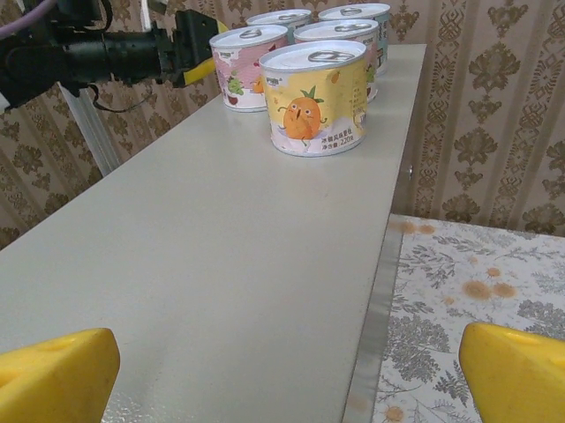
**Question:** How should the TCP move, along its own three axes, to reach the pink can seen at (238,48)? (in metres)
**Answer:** It's 0.039 m to the left, 0.074 m up and 0.261 m forward in the gripper's frame.

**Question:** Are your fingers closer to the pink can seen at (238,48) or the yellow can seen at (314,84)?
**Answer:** It's the yellow can that's closer.

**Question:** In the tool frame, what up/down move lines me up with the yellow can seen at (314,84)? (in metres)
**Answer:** Move 0.053 m up.

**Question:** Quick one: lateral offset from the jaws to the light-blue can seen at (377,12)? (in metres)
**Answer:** Approximately 0.092 m to the right.

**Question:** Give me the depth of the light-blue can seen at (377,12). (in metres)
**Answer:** The depth is 0.337 m.

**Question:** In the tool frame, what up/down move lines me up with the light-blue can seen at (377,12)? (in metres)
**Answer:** Go 0.107 m up.

